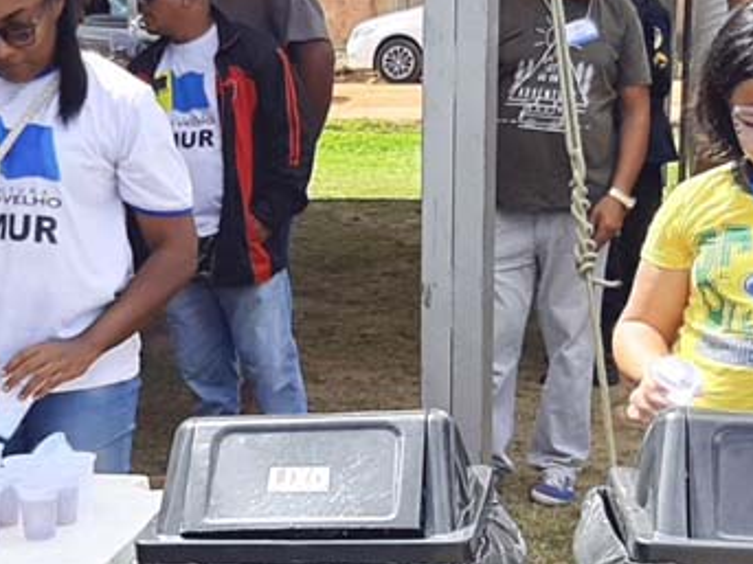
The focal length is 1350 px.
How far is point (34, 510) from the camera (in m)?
2.00
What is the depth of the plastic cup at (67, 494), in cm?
204.9
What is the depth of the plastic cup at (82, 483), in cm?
211.5
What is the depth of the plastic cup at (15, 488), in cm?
203.1
